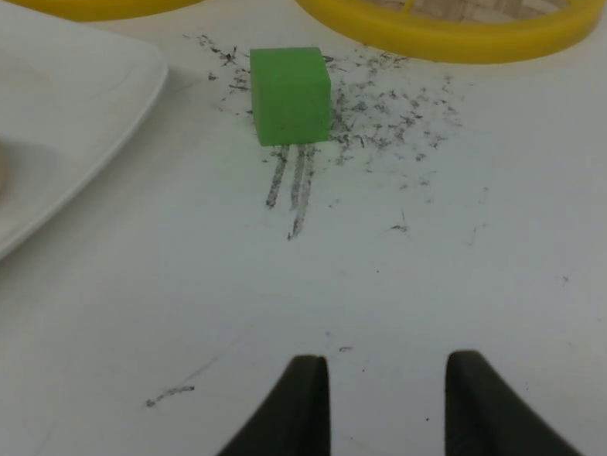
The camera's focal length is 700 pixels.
[request] Could you work out the distance between the point at (245,78) and the spot at pixel (42,87)? A rough figure will do.
[reply] 0.10 m.
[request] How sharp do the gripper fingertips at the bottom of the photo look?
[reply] Blurry and out of focus
[request] whats closer to the camera the point at (399,299) or the spot at pixel (42,87)
[reply] The point at (399,299).
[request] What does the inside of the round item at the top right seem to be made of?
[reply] It seems to be made of a woven material such as wicker or bamboo.
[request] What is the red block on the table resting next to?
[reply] The block is green, not red; dark scuff marks are next to it.
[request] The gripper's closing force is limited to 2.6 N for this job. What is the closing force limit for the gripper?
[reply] The closing force limit is 2.6 N.
[request] Of the cube at pixel (290,94) and the point at (245,78), which one is farther from the camera?
[reply] The point at (245,78).
